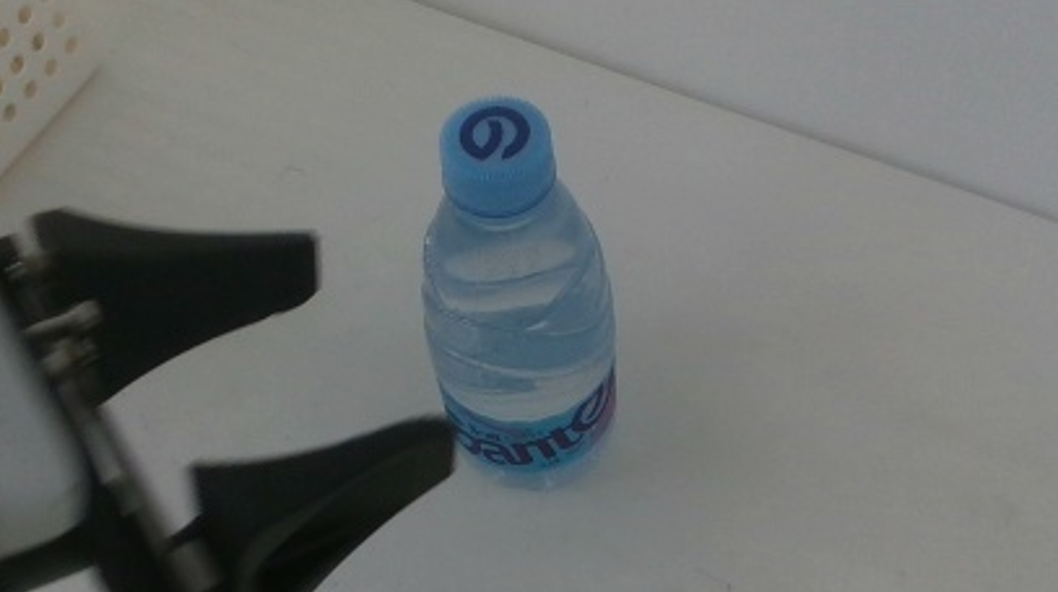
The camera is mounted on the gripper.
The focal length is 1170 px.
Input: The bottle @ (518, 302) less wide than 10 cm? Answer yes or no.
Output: Yes.
